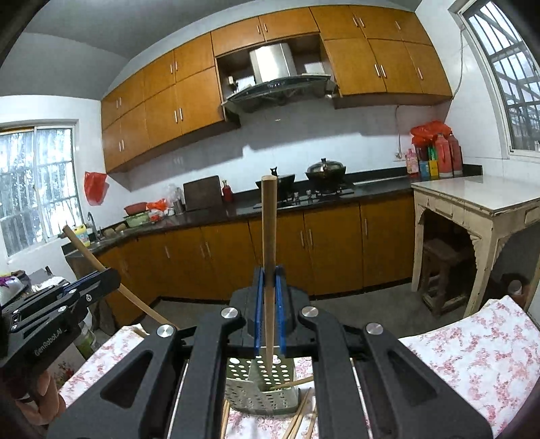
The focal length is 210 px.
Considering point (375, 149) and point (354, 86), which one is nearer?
point (354, 86)

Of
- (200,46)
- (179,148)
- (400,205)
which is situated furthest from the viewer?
(179,148)

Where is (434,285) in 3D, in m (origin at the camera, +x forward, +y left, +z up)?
(1.105, -1.201, -0.478)

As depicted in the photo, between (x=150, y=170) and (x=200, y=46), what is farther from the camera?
(x=150, y=170)

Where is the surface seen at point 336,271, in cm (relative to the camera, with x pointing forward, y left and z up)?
(140.3, -48.0, -37.0)

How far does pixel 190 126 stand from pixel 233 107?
0.388 meters

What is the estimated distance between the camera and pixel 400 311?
1092 millimetres

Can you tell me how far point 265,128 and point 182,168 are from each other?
0.963m

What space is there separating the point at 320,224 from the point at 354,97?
1.029 meters

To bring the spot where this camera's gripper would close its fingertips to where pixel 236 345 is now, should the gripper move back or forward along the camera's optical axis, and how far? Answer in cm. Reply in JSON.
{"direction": "back", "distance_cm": 6.7}

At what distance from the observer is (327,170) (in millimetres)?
1407

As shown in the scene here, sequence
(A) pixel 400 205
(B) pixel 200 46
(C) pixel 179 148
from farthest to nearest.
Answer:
(C) pixel 179 148 > (B) pixel 200 46 > (A) pixel 400 205

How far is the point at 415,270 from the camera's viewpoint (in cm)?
119.9

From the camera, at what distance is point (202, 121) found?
4.915 ft

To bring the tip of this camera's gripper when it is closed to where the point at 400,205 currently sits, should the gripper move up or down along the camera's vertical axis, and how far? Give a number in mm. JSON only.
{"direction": "up", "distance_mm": 127}

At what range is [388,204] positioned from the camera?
1.207 meters

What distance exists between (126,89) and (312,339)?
8.552ft

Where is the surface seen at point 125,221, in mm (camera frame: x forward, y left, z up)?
(2045, 1718, -26)

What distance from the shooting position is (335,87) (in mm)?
1333

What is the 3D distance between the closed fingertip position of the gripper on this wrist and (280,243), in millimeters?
1298

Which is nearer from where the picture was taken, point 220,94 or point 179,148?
point 220,94

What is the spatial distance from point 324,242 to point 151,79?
216.4 cm

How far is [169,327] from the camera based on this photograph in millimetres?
64

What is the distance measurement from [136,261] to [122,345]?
1.416 metres

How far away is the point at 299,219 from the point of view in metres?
1.352

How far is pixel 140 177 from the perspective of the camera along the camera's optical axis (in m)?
2.169

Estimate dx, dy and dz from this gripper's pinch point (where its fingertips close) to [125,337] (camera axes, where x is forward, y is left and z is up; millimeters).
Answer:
(335, 459, -339)
